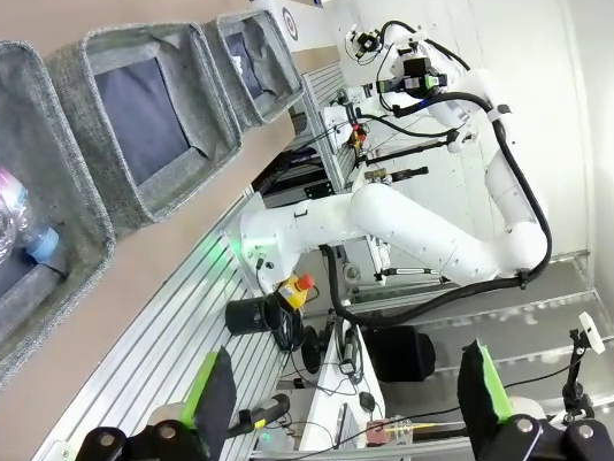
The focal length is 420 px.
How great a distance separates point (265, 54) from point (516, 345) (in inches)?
122.37

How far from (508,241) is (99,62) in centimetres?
80.0

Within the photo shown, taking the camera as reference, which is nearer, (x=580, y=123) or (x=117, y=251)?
(x=117, y=251)

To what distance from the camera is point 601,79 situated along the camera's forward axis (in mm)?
2419

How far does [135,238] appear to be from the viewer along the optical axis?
49.1 cm

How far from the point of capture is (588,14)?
2298 mm

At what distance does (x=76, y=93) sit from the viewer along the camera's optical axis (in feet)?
1.154

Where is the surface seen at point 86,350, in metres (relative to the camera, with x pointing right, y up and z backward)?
(-0.230, -0.122, -0.381)

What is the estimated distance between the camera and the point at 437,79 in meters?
0.848

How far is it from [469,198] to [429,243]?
2.869 meters

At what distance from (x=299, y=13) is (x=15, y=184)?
2152 mm

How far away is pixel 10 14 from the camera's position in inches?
12.92

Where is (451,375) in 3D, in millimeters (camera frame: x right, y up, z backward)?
(1153, -1155, -3066)

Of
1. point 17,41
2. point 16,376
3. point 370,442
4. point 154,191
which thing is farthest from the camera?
point 370,442

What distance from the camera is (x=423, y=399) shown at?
296.7 centimetres

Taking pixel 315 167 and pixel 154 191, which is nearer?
pixel 154 191

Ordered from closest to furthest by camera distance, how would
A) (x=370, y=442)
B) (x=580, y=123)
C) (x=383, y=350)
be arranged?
(x=370, y=442) → (x=383, y=350) → (x=580, y=123)

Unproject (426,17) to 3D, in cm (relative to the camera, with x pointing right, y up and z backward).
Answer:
(97.8, 179.5, -309.5)

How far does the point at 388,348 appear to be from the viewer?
8.374 feet

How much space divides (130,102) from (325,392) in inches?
32.91

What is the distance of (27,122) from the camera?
31.1cm

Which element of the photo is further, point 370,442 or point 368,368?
point 368,368

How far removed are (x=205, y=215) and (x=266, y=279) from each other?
1.379 feet
